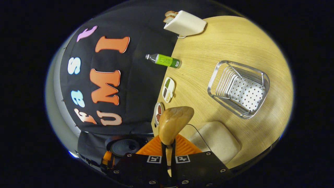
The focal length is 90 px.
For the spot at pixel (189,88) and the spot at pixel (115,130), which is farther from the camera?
Out of the spot at pixel (189,88) and the spot at pixel (115,130), the one further from the camera is the spot at pixel (115,130).
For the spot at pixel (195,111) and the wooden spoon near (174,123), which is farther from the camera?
Out of the spot at pixel (195,111) and the wooden spoon near (174,123), the one further from the camera is the spot at pixel (195,111).
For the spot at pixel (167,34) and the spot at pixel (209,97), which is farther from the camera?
Out of the spot at pixel (167,34) and the spot at pixel (209,97), the one further from the camera is the spot at pixel (167,34).
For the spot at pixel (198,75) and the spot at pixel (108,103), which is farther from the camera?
Out of the spot at pixel (198,75) and the spot at pixel (108,103), the one further from the camera is the spot at pixel (108,103).
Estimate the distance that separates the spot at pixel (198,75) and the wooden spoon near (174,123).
Going straight from the spot at pixel (198,75) to the wooden spoon near (174,123) covers 11.9 inches.
